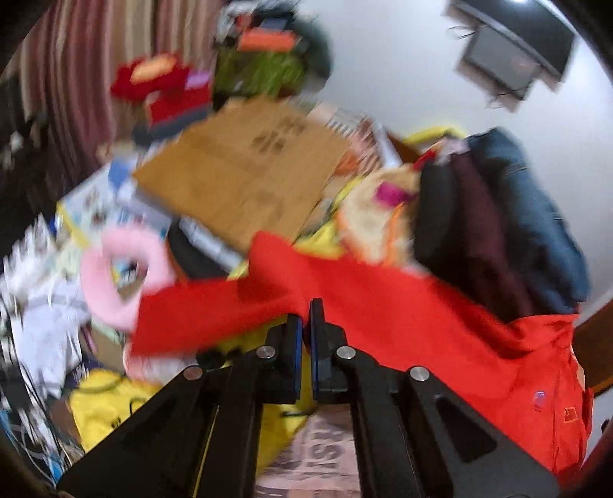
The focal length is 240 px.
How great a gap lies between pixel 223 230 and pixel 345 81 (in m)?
1.375

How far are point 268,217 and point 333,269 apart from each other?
188mm

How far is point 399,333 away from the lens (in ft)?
0.638

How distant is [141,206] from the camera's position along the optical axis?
37.2cm

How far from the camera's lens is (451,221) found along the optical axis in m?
0.253

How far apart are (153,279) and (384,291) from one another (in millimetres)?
306

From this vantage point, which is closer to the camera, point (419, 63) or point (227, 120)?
point (227, 120)

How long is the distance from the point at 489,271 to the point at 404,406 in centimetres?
19.2

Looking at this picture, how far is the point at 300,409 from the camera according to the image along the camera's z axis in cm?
17.2

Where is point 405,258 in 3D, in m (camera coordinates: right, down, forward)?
(0.128, 0.015, 0.286)

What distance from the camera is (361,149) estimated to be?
77.5 cm

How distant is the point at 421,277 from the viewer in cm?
23.1

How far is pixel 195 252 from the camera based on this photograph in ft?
1.081

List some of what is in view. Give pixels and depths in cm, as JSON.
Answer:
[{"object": "wooden lap tray", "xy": [238, 172], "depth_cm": 41.1}]

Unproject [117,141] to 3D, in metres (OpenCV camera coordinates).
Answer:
(-0.733, -0.406, 0.618)

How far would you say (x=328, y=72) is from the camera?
1163 mm

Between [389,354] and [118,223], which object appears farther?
[118,223]

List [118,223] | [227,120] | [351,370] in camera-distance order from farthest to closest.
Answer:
1. [227,120]
2. [118,223]
3. [351,370]
